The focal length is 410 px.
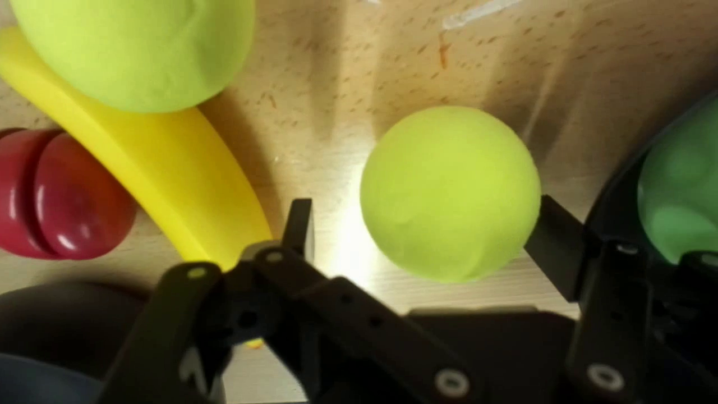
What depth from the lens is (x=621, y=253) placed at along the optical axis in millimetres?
112

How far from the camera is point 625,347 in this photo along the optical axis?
75 millimetres

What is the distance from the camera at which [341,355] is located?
85 mm

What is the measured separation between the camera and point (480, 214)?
117 millimetres

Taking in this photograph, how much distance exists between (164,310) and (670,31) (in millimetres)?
174

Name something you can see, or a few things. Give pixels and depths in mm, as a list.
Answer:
- yellow ball (450,194): 117 mm
- banana (180,180): 149 mm

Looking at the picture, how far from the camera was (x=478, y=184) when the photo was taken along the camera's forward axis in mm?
116

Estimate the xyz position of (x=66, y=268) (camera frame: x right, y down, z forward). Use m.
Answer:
(-0.167, 0.037, 0.235)

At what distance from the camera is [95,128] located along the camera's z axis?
0.137 metres

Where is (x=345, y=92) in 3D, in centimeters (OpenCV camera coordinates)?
(-0.6, -4.4, 16.1)

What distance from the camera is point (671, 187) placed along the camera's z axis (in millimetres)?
148

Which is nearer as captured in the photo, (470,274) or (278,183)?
(470,274)

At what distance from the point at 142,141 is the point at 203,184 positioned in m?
0.025

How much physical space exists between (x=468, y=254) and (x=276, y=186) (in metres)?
0.100

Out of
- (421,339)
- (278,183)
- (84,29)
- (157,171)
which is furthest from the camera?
(278,183)

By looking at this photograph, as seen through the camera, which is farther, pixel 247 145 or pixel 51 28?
pixel 247 145

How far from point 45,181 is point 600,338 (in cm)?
18.2

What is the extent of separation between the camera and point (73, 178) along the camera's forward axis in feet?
0.516
